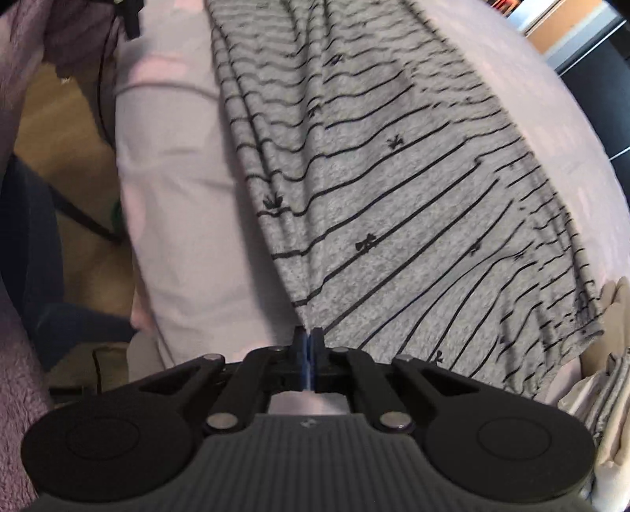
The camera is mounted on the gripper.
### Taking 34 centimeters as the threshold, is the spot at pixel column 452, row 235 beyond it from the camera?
Nope

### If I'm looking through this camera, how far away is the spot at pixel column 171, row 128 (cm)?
19.8 centimeters

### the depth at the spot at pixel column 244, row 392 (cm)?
6.7 centimeters

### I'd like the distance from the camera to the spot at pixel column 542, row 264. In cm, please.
30.1 centimeters

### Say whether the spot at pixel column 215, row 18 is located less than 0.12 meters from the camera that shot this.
Nope

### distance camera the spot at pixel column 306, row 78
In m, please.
0.254 meters

